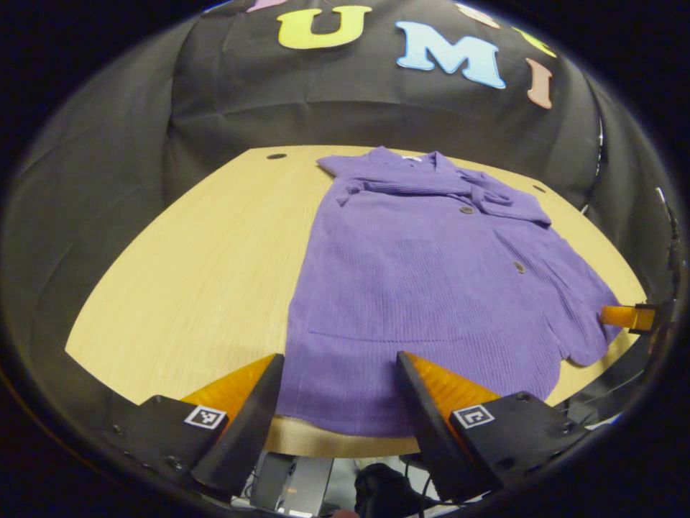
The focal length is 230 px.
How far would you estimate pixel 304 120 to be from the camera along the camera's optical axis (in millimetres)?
668

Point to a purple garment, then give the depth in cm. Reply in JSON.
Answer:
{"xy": [429, 287], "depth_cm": 21.7}

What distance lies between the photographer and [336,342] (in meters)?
0.17

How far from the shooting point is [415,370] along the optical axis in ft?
0.39

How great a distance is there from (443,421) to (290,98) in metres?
0.93

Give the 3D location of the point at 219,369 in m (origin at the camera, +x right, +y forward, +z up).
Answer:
(-0.101, 0.145, -0.101)

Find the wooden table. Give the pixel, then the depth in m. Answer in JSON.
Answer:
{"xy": [199, 273], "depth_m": 0.229}

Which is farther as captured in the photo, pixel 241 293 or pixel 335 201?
pixel 335 201

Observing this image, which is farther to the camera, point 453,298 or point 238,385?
point 453,298

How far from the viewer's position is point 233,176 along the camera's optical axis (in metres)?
0.47

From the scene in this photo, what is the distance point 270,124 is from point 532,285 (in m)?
0.92

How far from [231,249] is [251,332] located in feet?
0.44

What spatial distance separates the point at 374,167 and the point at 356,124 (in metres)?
0.38

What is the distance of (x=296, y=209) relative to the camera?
1.105 ft

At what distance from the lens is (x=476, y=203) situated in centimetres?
33.9

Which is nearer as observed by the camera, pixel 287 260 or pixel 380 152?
pixel 287 260

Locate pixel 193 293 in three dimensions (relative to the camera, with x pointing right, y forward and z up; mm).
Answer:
(-161, 204, -41)

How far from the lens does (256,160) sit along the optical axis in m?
0.58

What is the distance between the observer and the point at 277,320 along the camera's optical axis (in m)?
0.19
